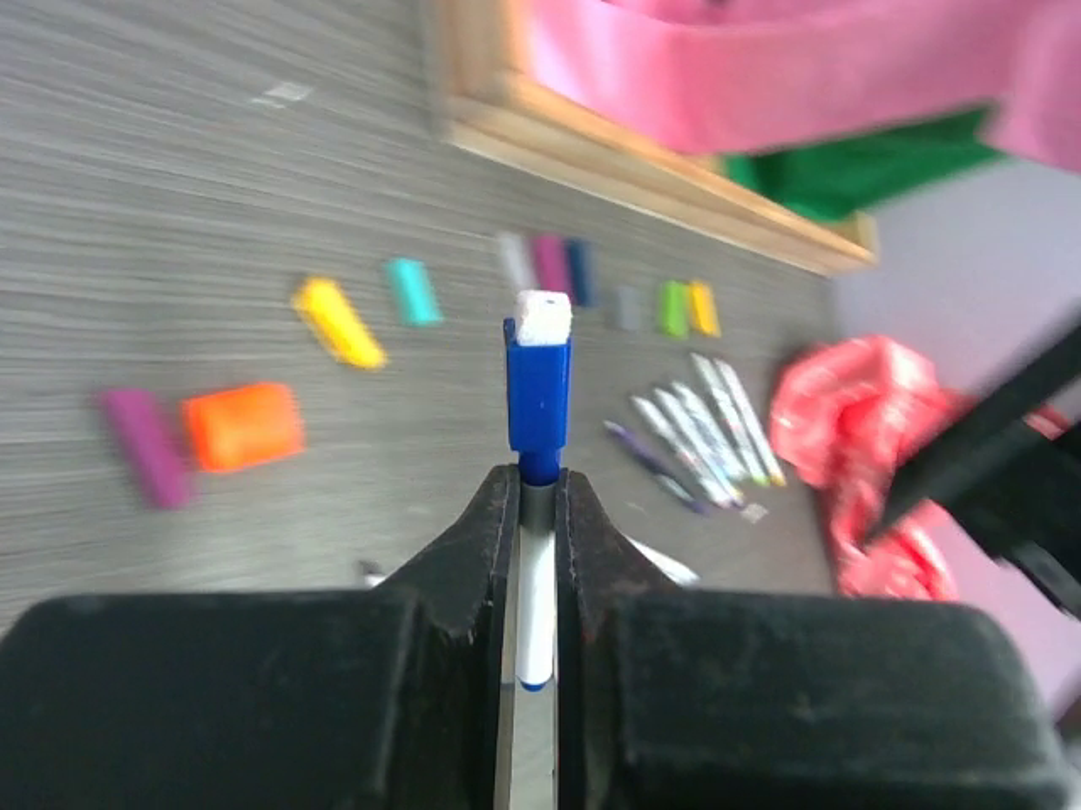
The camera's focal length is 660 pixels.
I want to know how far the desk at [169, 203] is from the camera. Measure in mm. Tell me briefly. About 234 millimetres.
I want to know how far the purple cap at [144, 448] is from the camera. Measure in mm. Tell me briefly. About 210 millimetres.
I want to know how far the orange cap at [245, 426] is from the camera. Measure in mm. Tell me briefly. About 228 millimetres.
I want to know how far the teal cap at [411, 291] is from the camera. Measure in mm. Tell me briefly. About 298 millimetres.
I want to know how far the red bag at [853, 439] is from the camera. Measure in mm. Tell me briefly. About 601 millimetres.
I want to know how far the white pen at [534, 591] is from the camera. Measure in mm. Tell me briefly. About 138 millimetres.
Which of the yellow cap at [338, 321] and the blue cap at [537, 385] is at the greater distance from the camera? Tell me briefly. The yellow cap is further away.
